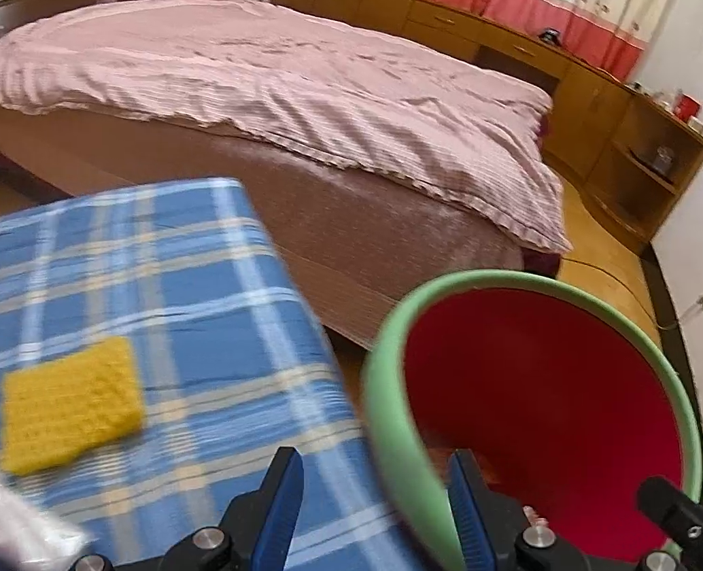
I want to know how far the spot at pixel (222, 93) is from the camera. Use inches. About 29.8 in
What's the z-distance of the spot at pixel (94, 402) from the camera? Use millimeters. About 166 mm
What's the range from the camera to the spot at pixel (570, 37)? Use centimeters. About 232.4 cm
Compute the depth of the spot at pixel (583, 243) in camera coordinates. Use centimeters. About 179.5 cm
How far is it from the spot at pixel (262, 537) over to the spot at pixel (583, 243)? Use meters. About 2.076 m
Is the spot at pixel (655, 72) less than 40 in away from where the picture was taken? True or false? False
